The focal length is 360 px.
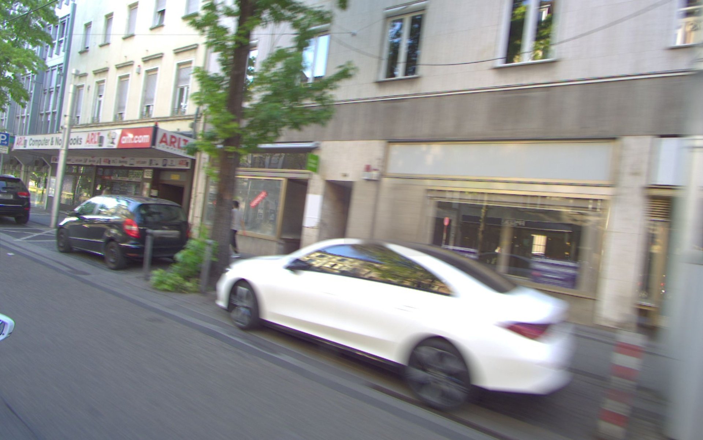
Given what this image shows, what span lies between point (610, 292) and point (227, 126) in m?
8.16

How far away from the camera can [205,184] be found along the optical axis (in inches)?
560

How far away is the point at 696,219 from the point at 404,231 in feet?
26.3

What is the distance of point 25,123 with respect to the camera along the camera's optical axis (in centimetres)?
2643

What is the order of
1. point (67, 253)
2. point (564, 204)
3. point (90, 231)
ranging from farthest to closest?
point (67, 253)
point (90, 231)
point (564, 204)

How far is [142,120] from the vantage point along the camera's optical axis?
16.9 meters

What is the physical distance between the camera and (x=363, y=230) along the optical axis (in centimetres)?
1024

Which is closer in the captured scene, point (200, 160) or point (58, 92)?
point (200, 160)

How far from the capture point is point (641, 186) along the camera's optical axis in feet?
23.1

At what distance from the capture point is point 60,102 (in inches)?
882

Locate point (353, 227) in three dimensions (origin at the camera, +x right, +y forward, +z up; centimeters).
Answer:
(0, 1270, 7)

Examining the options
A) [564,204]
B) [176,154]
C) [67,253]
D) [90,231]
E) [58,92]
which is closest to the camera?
[564,204]

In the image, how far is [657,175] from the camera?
22.9 ft

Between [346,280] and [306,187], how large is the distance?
9170 mm

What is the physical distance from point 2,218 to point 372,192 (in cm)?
1621

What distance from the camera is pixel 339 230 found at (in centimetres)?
1209

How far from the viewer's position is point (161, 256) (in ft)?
27.0

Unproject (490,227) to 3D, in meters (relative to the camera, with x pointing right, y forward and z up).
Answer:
(6.50, 17.13, 0.10)

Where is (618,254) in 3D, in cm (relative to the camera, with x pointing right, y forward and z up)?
(528, 718, -46)

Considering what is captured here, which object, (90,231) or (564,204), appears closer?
(564,204)

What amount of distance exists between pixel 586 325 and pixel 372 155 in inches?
254

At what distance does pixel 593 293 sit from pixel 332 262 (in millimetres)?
5824
